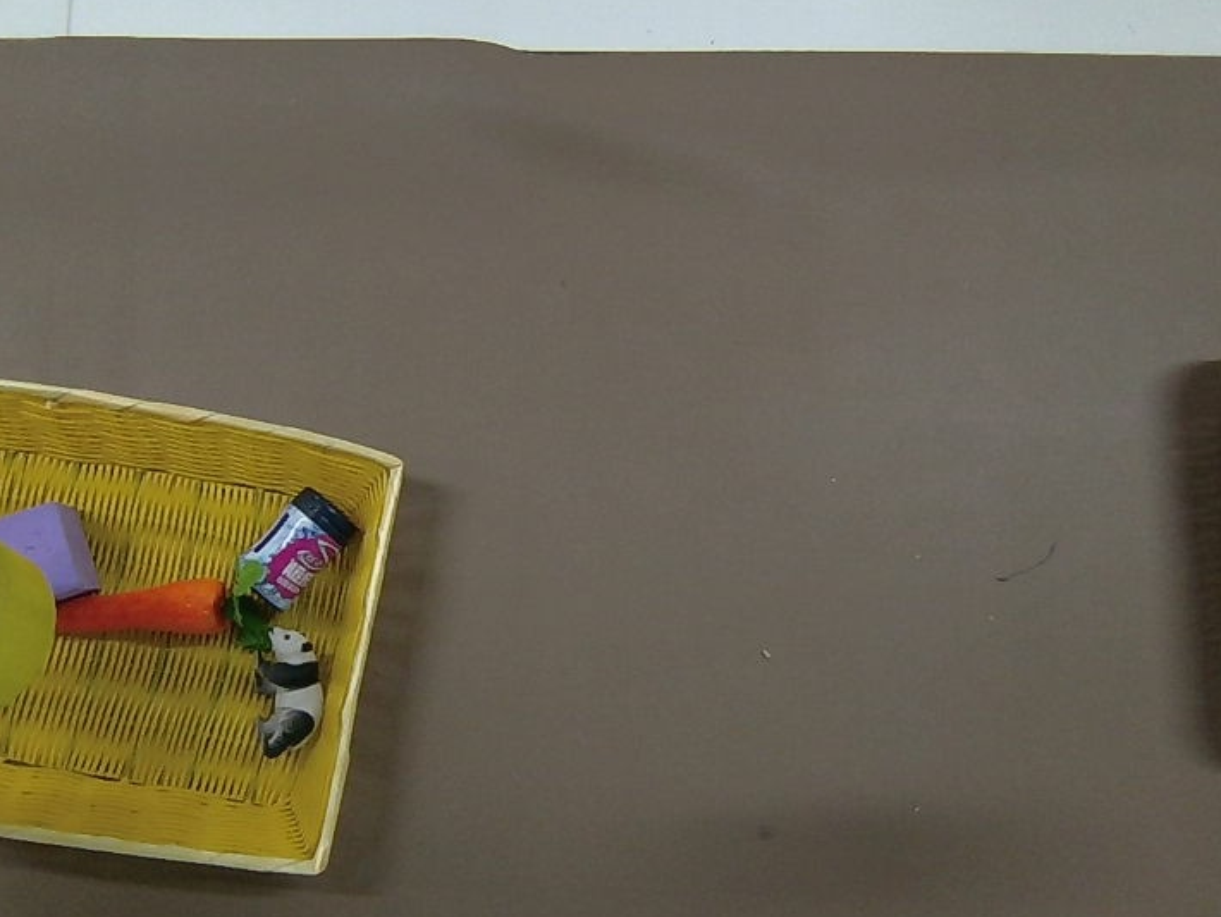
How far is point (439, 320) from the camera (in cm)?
89.8
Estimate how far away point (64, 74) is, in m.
0.93
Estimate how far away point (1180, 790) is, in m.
0.86
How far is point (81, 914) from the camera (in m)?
0.83
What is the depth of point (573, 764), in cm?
85.4
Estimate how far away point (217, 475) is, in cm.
86.8
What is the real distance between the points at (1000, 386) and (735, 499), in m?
0.22
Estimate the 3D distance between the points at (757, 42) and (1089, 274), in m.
0.32
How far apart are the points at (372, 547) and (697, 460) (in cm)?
25.0
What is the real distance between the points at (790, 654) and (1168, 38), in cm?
57.9
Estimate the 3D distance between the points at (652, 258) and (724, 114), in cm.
13.1
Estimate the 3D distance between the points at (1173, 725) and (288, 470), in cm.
67.4
